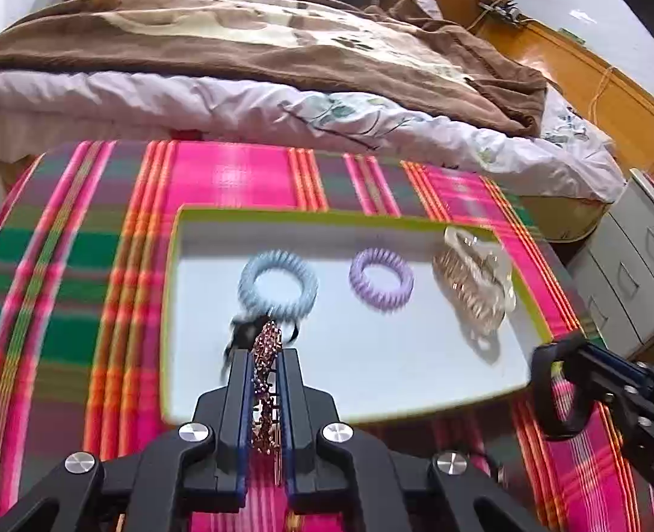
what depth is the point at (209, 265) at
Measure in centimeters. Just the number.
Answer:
25.0
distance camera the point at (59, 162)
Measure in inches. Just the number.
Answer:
10.9
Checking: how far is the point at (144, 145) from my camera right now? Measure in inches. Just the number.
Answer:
12.8
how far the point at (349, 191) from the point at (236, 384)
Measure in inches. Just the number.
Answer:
11.4
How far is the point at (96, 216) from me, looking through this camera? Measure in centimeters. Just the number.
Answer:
25.1
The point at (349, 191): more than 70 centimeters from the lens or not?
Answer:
no
